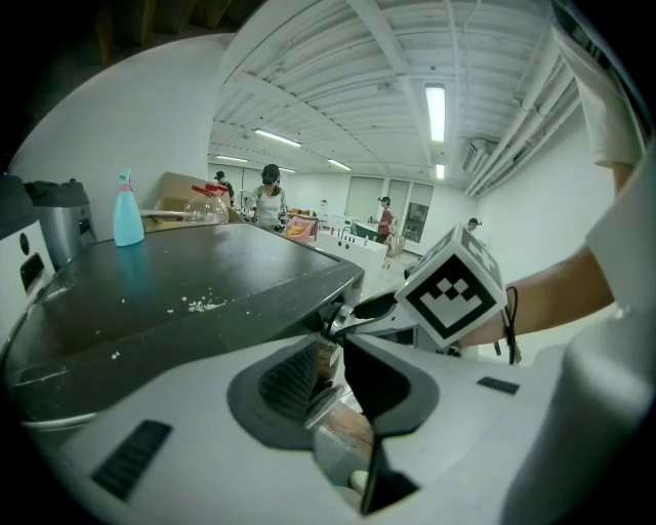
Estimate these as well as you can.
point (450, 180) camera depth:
152 inches
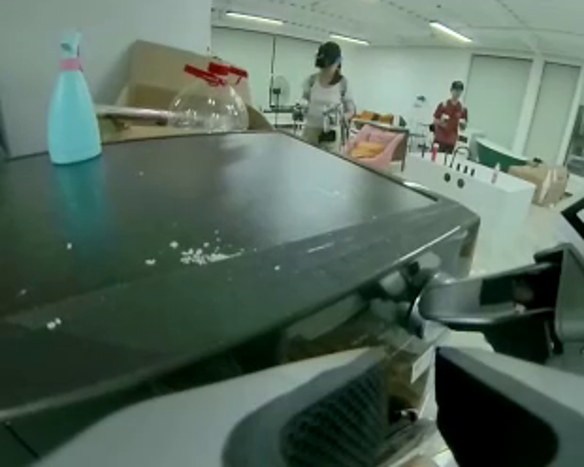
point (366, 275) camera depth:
7 inches
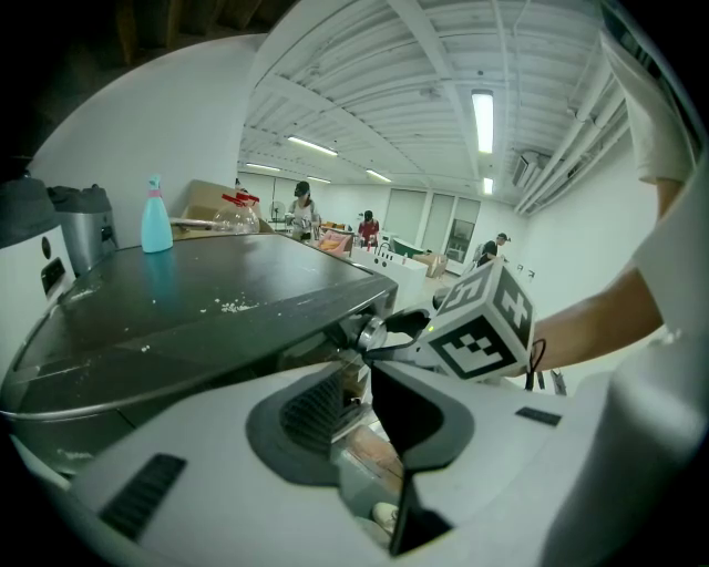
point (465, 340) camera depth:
4 inches
